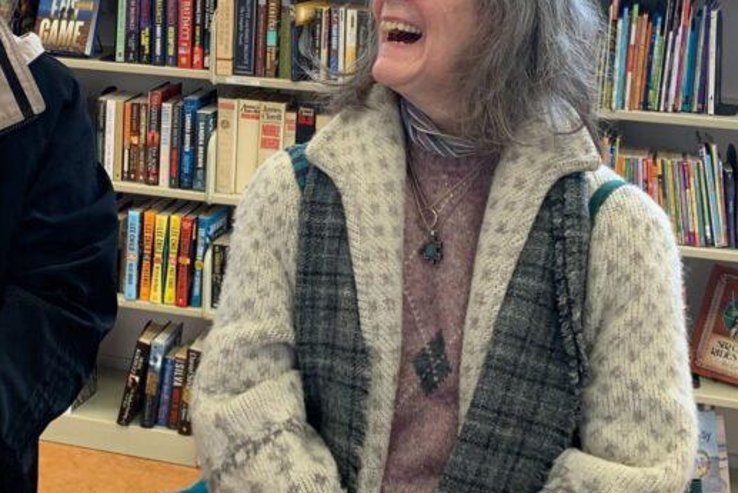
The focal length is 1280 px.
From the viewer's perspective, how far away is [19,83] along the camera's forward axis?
1538 mm

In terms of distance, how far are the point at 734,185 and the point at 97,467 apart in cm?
189

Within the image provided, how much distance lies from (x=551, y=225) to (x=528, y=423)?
0.22 meters

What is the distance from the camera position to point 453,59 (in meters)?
1.47

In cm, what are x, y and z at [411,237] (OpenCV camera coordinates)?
(5, -1, 147)

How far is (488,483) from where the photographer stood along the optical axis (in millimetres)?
1397

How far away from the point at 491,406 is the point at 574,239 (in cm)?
20

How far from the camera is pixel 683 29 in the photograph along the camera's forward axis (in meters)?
3.29

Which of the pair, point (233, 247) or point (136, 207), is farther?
point (136, 207)

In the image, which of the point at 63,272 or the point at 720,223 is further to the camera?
the point at 720,223

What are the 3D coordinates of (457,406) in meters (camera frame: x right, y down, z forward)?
(0.10, 0.17, 1.43)

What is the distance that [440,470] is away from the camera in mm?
1432

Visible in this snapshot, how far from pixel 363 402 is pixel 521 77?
1.34ft

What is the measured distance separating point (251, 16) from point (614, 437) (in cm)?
231

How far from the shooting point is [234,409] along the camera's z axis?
1407mm

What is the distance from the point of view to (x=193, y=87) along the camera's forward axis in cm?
388

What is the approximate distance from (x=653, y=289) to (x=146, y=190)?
2.45 metres

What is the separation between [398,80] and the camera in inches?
57.8

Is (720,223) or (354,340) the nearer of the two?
(354,340)

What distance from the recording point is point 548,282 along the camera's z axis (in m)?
1.41

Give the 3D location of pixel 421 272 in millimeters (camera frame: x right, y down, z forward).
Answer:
(58, 29, 1454)
